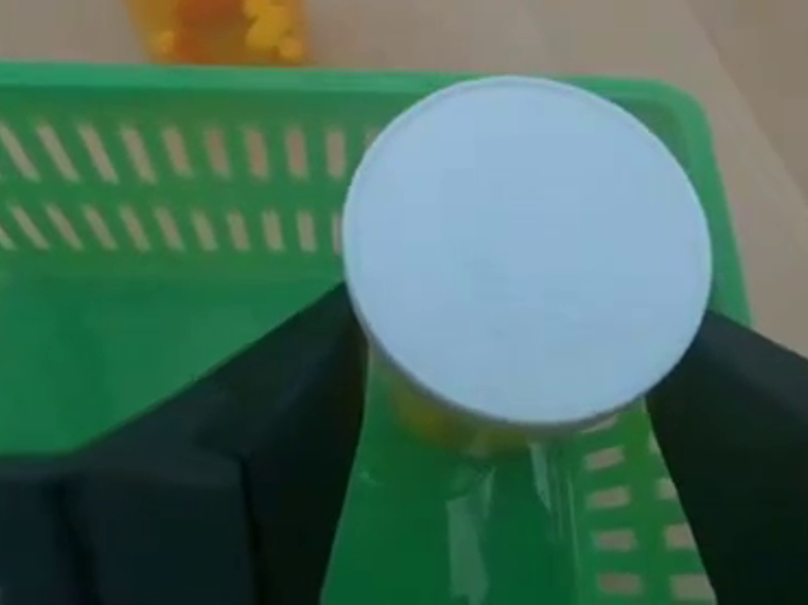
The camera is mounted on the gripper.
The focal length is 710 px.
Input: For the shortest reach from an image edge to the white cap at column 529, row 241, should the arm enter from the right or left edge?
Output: right
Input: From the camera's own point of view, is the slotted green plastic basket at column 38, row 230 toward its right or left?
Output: left
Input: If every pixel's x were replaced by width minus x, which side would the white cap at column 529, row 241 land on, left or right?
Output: left
